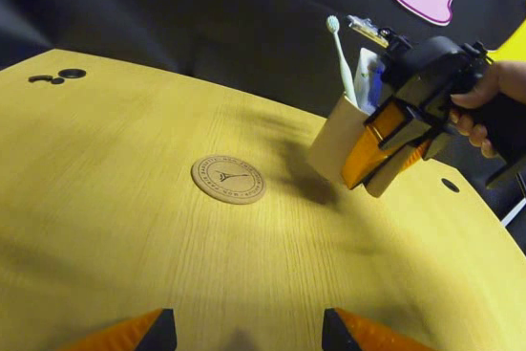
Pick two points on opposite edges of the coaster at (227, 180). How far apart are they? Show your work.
Actual span ≈ 9.2 cm
Edge pixels: (191, 167), (265, 191)
Span in pixels = √((265 - 191)² + (191 - 167)²) = 78 px
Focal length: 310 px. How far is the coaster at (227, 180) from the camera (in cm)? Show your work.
Depth = focal length · actual span / span in pixels = 310 · 9.2 / 78 = 36.6 cm
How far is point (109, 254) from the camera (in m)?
0.217
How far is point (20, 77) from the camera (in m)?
0.384
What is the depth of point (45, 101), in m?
0.356
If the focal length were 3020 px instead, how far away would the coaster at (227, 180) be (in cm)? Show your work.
Depth = focal length · actual span / span in pixels = 3020 · 9.2 / 78 = 356.2 cm
